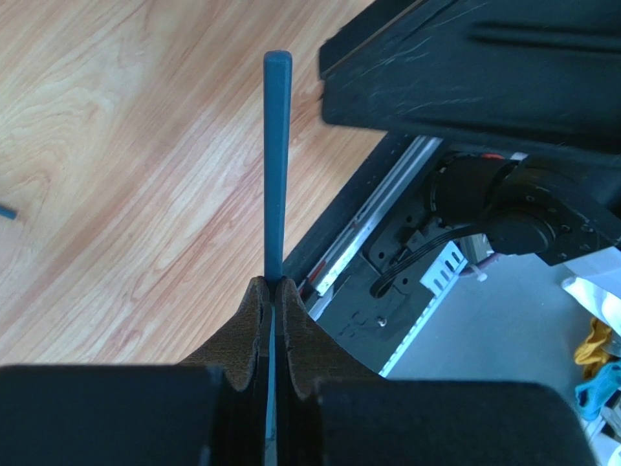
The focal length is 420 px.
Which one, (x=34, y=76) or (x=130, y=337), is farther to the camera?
(x=130, y=337)

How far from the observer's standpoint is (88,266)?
10.11 inches

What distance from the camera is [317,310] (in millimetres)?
355

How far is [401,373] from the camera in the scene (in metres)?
0.420

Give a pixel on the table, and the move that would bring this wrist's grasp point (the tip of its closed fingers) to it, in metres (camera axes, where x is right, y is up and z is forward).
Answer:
(63, 285), offset (-0.143, -0.012, 0.103)

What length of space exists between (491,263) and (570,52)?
0.381 meters

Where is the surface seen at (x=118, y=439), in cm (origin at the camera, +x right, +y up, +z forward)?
(-1.4, -1.5, 2.9)

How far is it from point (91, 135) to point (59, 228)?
0.060 meters

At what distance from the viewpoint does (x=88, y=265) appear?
0.843ft

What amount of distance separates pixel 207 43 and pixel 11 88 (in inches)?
4.64

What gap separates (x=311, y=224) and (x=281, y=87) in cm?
23.0

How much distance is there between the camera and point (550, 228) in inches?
10.90

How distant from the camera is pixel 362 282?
371mm

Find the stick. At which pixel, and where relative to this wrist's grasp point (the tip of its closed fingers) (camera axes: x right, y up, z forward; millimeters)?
[277, 165], offset (4, 39, -30)

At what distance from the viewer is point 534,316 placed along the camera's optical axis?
51.2 centimetres

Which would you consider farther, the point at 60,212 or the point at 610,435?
the point at 610,435

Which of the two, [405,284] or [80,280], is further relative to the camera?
[405,284]

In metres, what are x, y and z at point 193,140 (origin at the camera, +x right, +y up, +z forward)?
(-0.078, 0.062, 0.274)

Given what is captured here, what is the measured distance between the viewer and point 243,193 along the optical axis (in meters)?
0.300
